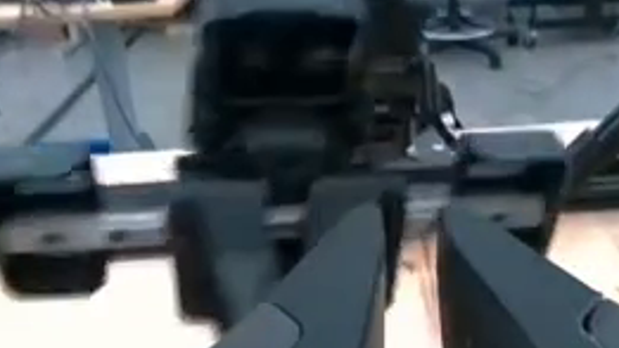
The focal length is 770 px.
Tell which is farther away: point (340, 306) or point (205, 301). Use a full sentence.

From the camera's viewpoint, the farther of point (340, 306) and point (205, 301) is point (205, 301).

Pick the farther one: point (520, 55) or point (560, 233). Use a full sentence.

In terms of distance to the camera, between point (520, 55) and point (560, 233) the larger belongs to point (520, 55).

Point (359, 316) is how far from the camera, in millimeters? Tell me briefly.

From the lens, point (359, 316) is about 73 mm away.

Tell me the distance from the camera to point (359, 27). I need it in millimeters. Use a full sentence.

Seen from the camera, point (359, 27) lies at a depth of 219 mm.

Tell me how far into the scene point (190, 221) sits, measured from the camera. I need it in millimeters. Use a full sentence.

From the viewpoint of this photo, point (190, 221) is 221 mm away.

